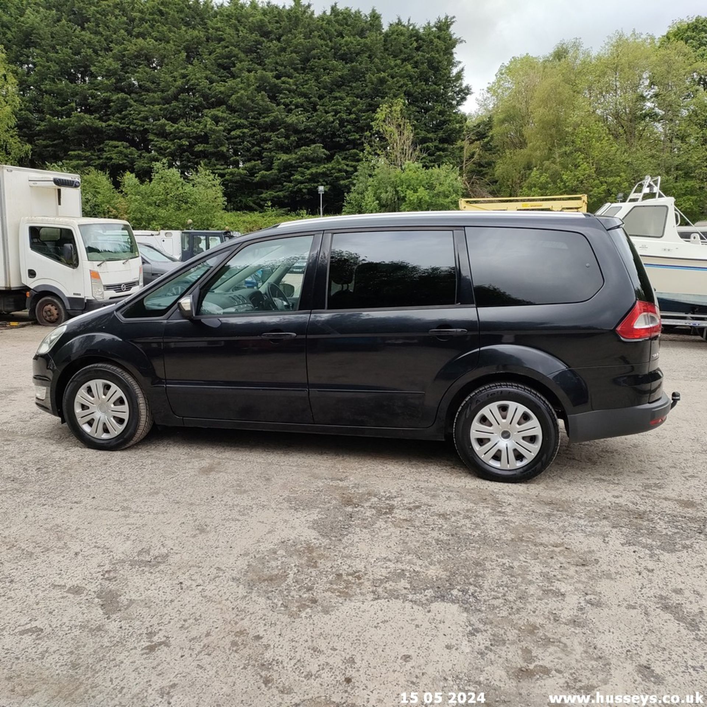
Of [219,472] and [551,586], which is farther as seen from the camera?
[219,472]

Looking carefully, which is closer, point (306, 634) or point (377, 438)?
point (306, 634)

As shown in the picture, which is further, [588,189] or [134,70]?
[134,70]

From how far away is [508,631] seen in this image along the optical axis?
8.56 ft

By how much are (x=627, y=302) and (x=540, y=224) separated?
0.78 metres

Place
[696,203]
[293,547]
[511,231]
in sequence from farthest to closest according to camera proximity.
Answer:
[696,203], [511,231], [293,547]

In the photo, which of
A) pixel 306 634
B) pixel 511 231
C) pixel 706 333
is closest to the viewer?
pixel 306 634

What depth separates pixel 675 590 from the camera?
2900mm

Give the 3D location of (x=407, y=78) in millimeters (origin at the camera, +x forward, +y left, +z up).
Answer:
(47438, -4199, 21253)

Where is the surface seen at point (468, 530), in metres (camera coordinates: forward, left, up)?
(3.53, -0.66, -1.02)

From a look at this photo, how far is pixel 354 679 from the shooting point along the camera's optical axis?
7.64 feet

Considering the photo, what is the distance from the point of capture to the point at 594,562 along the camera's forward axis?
125 inches

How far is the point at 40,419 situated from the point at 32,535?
8.53 ft

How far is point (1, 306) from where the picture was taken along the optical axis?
493 inches

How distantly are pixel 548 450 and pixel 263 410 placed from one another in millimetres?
2054

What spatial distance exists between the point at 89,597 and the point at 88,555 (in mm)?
421

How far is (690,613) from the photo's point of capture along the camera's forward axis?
8.93ft

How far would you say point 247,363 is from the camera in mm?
4578

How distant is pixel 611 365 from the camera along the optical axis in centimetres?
403

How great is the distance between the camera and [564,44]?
43875mm

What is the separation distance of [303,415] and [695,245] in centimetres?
894

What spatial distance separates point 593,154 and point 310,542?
3327cm

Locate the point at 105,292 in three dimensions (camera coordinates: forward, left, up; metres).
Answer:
(12.37, 5.01, 1.23)
